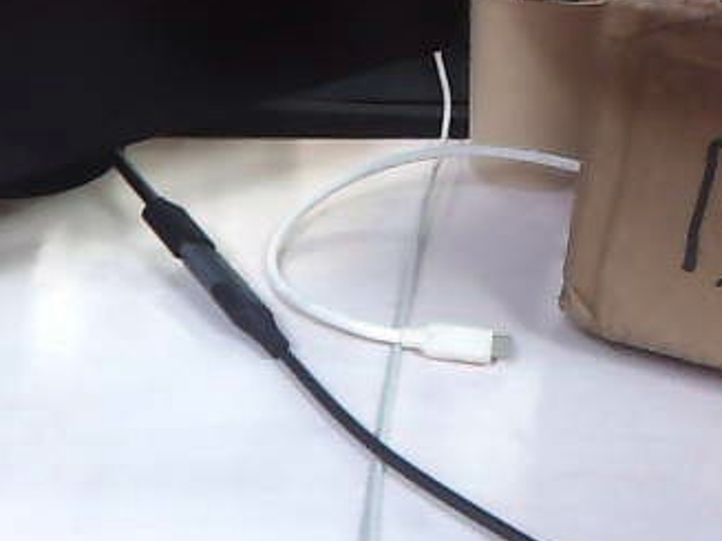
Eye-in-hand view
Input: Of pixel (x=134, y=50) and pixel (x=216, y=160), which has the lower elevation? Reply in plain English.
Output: It's pixel (x=216, y=160).
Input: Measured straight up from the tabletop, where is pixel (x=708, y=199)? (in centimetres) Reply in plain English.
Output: It's 7.3 cm up.
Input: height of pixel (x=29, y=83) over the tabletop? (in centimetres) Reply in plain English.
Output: Its height is 8.4 cm.
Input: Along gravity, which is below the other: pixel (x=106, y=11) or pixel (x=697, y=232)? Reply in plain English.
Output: It's pixel (x=697, y=232).
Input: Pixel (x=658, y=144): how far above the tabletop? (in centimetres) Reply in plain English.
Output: It's 8.8 cm up.
